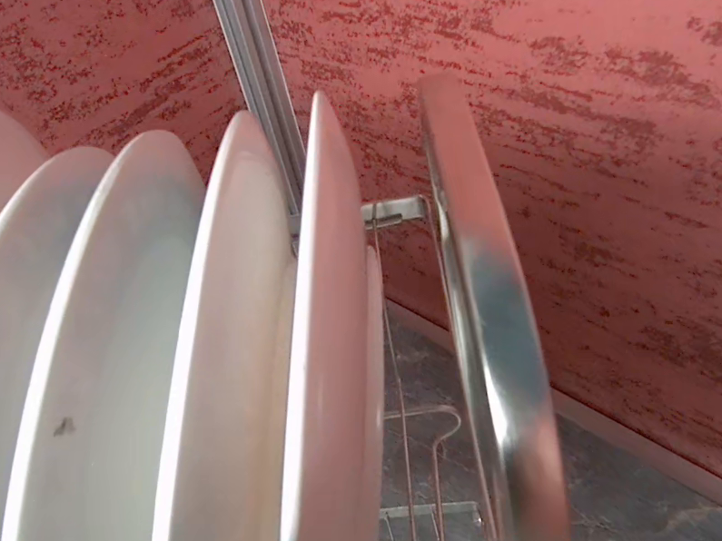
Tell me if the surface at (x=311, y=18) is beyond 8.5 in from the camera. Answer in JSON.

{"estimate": true}

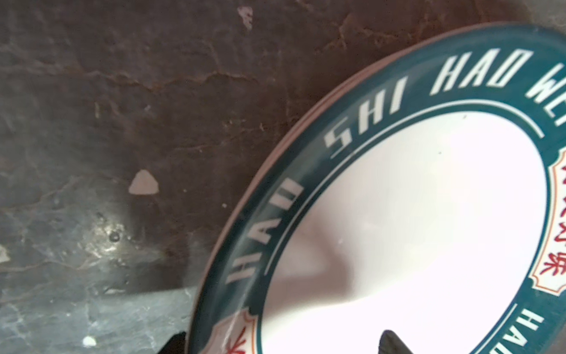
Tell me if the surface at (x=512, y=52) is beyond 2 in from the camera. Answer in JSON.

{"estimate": true}

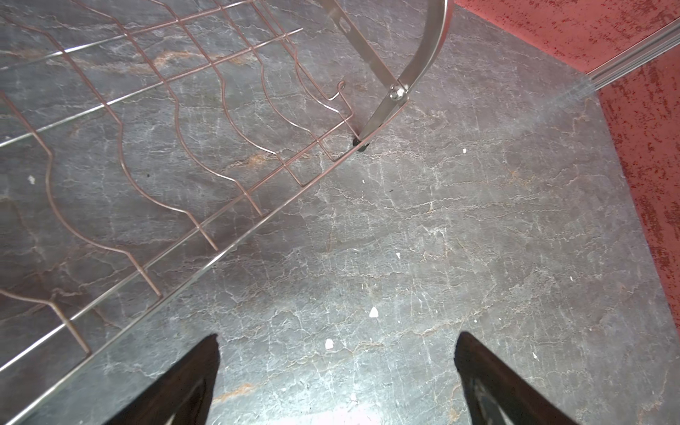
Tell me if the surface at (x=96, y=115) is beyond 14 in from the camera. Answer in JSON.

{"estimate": false}

